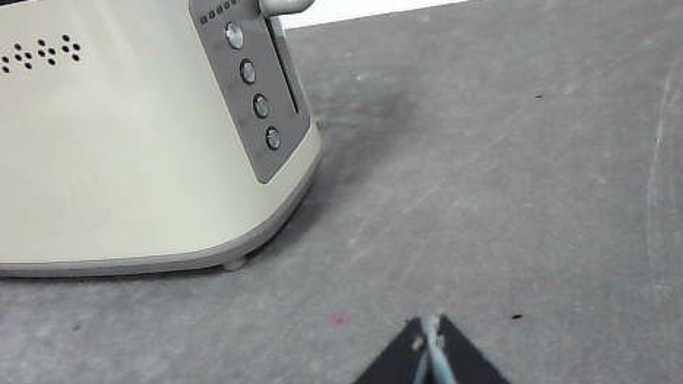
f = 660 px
I'm trying to aim at the button — tell me the sideways and up/down shift.
=> 10.6 cm left; 2.9 cm up
How far is the button from me, looking through this camera?
=> About 35.8 cm
